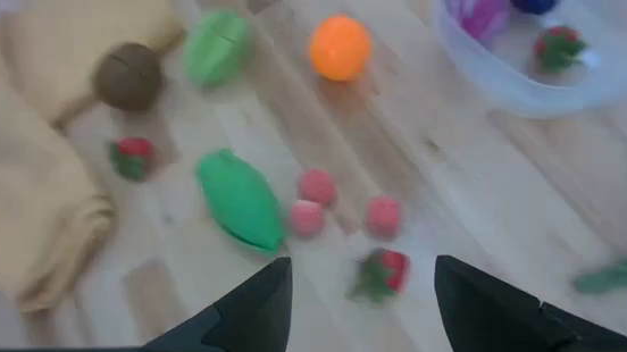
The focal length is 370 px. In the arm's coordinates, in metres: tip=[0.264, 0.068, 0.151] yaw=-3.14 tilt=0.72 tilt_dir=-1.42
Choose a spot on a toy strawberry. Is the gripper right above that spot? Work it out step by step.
Toy strawberry: at (130, 151)
Going straight down, the gripper lands at: (375, 311)
Gap right in the picture: about -0.204 m
Gap up in the picture: about 0.132 m
Picture right, in the arm's axes = (cos(yaw), sin(yaw)) = (cos(-3.14), sin(-3.14)) = (-1.000, -0.002)
Picture up, in the arm's axes = (-sin(yaw), cos(yaw)) = (0.002, -1.000)
Move = gap right * picture right + gap up * picture up = -0.204 * (-1.000, -0.002) + 0.132 * (0.002, -1.000) = (0.204, -0.132) m
Goal = tip + move = (0.264, 0.068) + (0.204, -0.132) = (0.468, -0.064) m
Distance to move = sqrt(0.204^2 + (-0.132)^2) = 0.243 m
Lined up (within 0.02 m)? 0.243 >= 0.02, so no
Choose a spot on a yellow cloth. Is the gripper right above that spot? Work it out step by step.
Yellow cloth: at (39, 211)
Going straight down, the gripper lands at: (375, 311)
Gap right in the picture: about -0.279 m
Gap up in the picture: about 0.081 m
Picture right, in the arm's axes = (cos(yaw), sin(yaw)) = (cos(-3.14), sin(-3.14)) = (-1.000, -0.002)
Picture up, in the arm's axes = (-sin(yaw), cos(yaw)) = (0.002, -1.000)
Move = gap right * picture right + gap up * picture up = -0.279 * (-1.000, -0.002) + 0.081 * (0.002, -1.000) = (0.279, -0.080) m
Goal = tip + move = (0.264, 0.068) + (0.279, -0.080) = (0.543, -0.012) m
Distance to move = sqrt(0.279^2 + (-0.080)^2) = 0.290 m
Lined up (within 0.02 m)? 0.290 >= 0.02, so no
